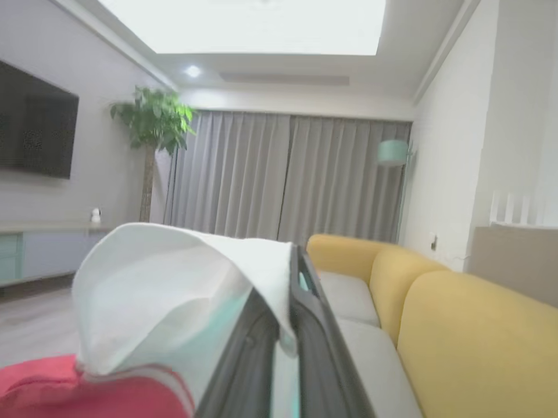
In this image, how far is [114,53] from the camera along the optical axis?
9.674ft

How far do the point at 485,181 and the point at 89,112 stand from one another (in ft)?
10.497

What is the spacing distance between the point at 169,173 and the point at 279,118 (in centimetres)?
162.6

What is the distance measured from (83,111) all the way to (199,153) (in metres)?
1.442

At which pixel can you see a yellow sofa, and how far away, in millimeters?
(493, 342), 557 millimeters

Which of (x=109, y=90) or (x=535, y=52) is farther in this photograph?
(x=109, y=90)

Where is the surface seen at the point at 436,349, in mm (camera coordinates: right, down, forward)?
(474, 422, 817)

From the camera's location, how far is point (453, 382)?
66.7 cm

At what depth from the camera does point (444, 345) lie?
0.764 m

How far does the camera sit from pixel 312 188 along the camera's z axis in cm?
365.2

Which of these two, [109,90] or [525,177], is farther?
[109,90]

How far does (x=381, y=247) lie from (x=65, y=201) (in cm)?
288.4

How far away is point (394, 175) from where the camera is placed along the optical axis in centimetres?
346.4

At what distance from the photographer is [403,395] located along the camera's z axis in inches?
29.74

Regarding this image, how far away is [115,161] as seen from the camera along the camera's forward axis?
3.100 metres

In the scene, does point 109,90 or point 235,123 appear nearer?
point 109,90

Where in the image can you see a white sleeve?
(161,284)

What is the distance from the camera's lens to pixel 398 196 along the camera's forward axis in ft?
11.257

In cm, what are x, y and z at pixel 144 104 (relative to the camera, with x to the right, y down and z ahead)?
(-143.7, -111.6, 315.9)
